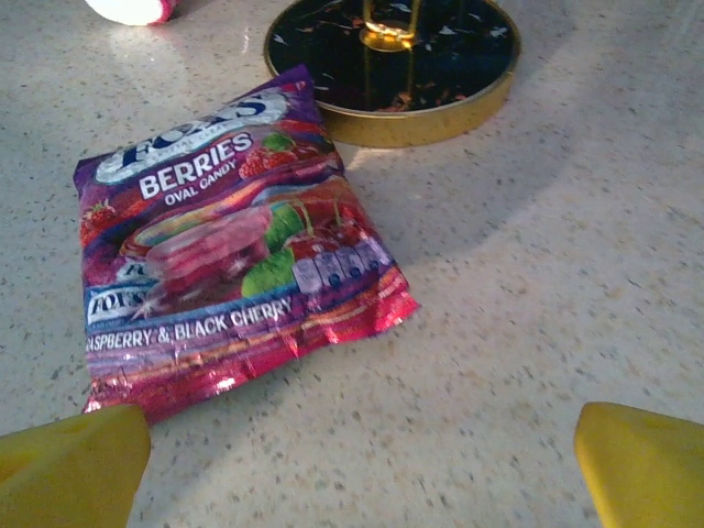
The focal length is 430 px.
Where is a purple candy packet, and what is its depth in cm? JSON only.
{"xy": [220, 270], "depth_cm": 15.0}
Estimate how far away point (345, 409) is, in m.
0.160
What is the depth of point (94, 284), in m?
0.160
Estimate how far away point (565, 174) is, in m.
0.219
